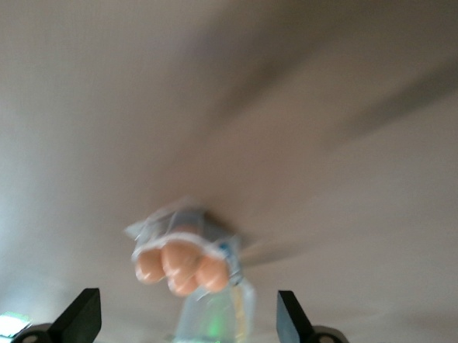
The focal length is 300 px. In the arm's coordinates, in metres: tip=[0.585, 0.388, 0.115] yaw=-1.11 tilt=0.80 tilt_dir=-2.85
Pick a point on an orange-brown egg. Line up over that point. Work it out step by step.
Orange-brown egg: pixel (181, 255)
Where the gripper would land: (220, 144)
Error right in the picture ≈ -0.033 m
Error up in the picture ≈ -0.123 m
Picture right, in the arm's axes = (cos(yaw), sin(yaw)) = (cos(-1.11), sin(-1.11)) = (0.445, -0.896)
Picture up, in the arm's axes = (-sin(yaw), cos(yaw)) = (0.896, 0.445)
Move = error right × picture right + error up × picture up = -0.033 × (0.445, -0.896) + (-0.123) × (0.896, 0.445) = (-0.125, -0.025) m
Goal = tip + move = (0.585, 0.388) + (-0.125, -0.025) = (0.460, 0.363) m
Length of the move = √((-0.125)² + (-0.025)²) = 0.127 m
Lined up before moving (within 0.02 m)? 0.127 ≥ 0.02, so no
